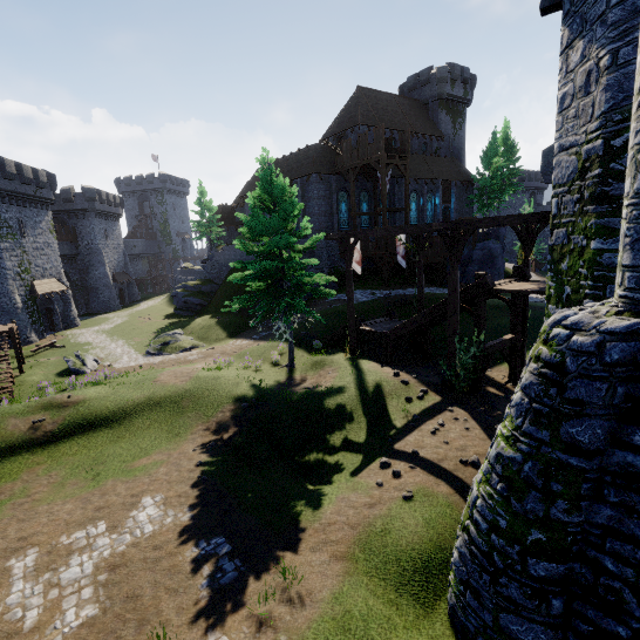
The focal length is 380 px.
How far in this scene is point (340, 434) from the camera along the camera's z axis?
1376 cm

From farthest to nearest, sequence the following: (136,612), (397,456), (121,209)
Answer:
(121,209), (397,456), (136,612)

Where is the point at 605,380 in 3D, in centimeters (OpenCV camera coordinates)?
(361, 77, 494)

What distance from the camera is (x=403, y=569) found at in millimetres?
7798

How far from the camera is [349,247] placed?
63.6 feet

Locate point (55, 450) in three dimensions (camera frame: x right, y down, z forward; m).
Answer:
(-10.44, 5.14, 14.26)

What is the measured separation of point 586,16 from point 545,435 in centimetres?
994

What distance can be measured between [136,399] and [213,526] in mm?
9986

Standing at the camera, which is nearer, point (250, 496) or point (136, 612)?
point (136, 612)

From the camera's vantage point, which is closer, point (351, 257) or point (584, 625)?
point (584, 625)

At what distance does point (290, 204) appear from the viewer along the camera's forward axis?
58.5ft

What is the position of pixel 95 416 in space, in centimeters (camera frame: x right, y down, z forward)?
(-991, 425, 1603)

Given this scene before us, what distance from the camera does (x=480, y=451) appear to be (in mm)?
11484

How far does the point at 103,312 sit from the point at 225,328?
99.6 feet

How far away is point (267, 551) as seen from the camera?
8443 millimetres

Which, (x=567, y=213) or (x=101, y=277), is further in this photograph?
(x=101, y=277)

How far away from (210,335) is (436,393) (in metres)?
21.5

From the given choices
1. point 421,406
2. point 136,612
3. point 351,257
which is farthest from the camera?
point 351,257

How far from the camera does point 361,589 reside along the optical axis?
740cm

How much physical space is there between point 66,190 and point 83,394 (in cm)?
4423

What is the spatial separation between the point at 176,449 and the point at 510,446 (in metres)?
12.1

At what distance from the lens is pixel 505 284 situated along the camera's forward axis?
16131 millimetres

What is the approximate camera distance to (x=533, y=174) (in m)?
72.2
